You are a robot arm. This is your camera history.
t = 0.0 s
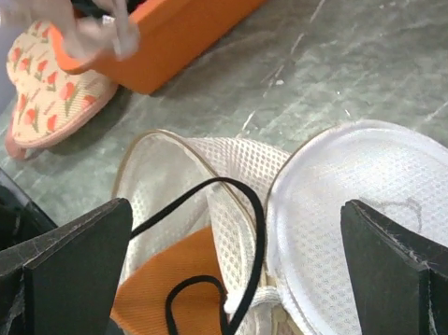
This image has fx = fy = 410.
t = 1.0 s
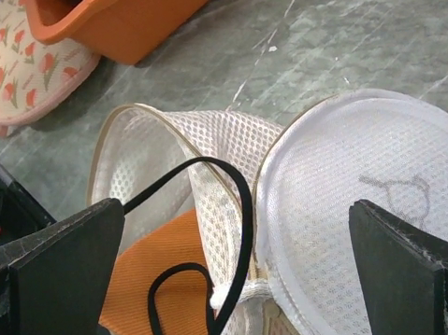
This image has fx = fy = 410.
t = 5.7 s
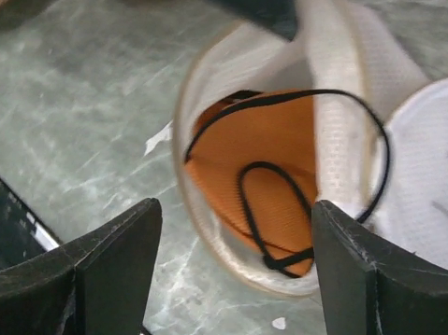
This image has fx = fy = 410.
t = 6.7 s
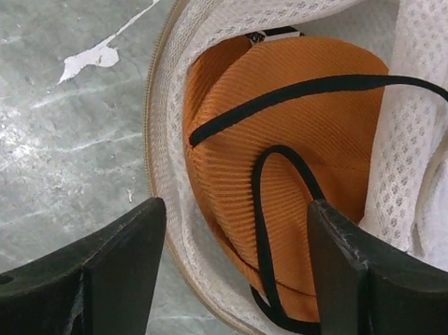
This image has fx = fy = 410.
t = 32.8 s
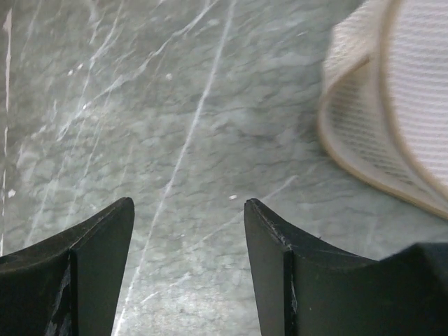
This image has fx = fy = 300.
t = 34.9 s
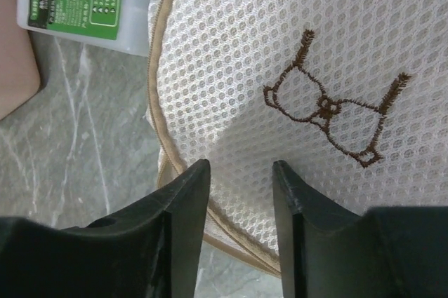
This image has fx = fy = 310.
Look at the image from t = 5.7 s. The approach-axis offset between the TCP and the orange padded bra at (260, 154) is 8.7 cm.
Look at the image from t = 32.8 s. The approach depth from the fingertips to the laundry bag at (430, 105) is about 6.2 cm.
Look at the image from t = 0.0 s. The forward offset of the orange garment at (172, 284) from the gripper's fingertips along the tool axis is 2.5 cm.
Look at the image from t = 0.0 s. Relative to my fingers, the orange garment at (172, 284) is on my left.
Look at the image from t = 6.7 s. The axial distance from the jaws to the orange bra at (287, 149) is 2.2 cm.
